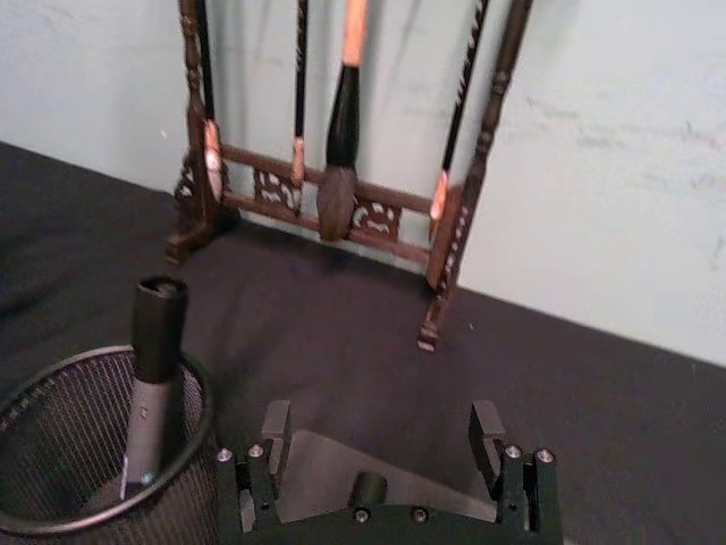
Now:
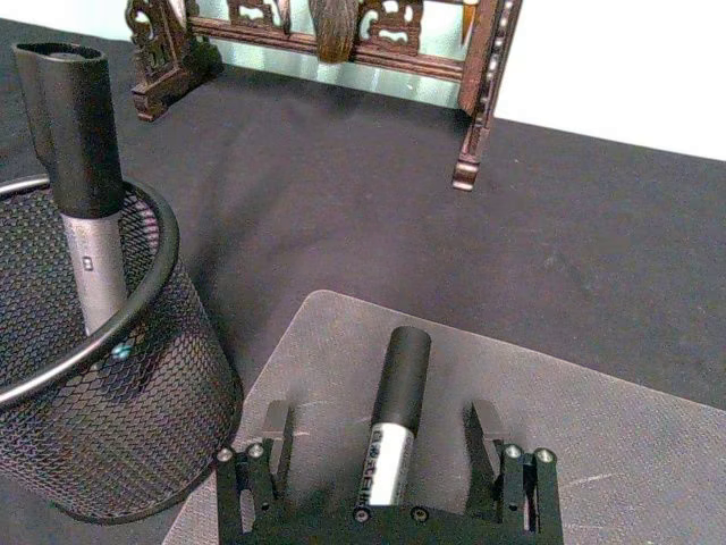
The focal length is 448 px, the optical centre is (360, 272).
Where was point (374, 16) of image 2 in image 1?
[365, 212]
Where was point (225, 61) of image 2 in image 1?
[242, 218]
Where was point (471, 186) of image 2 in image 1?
[433, 348]
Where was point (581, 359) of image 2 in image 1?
hidden
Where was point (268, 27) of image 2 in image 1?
[282, 208]
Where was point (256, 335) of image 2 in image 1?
hidden
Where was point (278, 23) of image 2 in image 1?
[291, 206]
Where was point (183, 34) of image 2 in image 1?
[215, 204]
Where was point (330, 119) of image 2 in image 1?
[324, 277]
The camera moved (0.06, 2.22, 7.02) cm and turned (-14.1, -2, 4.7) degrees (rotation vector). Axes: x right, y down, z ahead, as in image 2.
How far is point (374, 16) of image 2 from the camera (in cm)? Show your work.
In image 1: (365, 212)
Lens distortion: small
Without the rotation = (365, 212) rotated by (14.1, 2, -4.7) degrees = (372, 93)
Shift in y = 93 - 16 = 77 px
Pixels from centre = 93 - 272 = -179 px
Depth = (focal length * move down - pixels from centre * move ahead) / shift = (448 * 2.22 - (-179) * 7.02) / 77 = (994.56 - (-1256.58)) / 77 = 2251.14 / 77 = 29.2 cm
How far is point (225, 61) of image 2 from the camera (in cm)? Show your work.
In image 1: (242, 218)
Lens distortion: small
Without the rotation = (242, 218) rotated by (14.1, 2, -4.7) degrees = (243, 112)
Shift in y = 112 - 61 = 51 px
Pixels from centre = 112 - 272 = -160 px
Depth = (focal length * move down - pixels from centre * move ahead) / shift = (448 * 2.22 - (-160) * 7.02) / 51 = (994.56 - (-1123.2)) / 51 = 2117.76 / 51 = 41.5 cm
